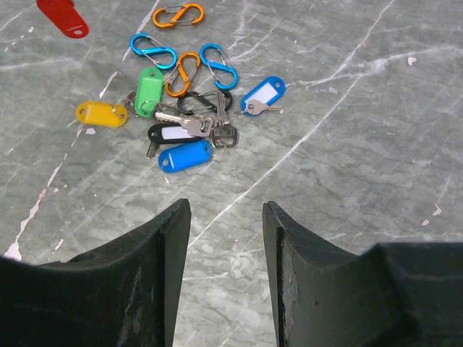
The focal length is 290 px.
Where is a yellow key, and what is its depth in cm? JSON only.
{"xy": [90, 112], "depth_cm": 26.2}
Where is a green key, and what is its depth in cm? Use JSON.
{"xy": [150, 81], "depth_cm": 26.6}
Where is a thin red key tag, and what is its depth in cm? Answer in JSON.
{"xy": [66, 22], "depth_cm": 22.9}
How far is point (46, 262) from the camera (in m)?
0.237
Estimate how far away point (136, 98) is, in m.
0.262
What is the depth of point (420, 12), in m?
0.290
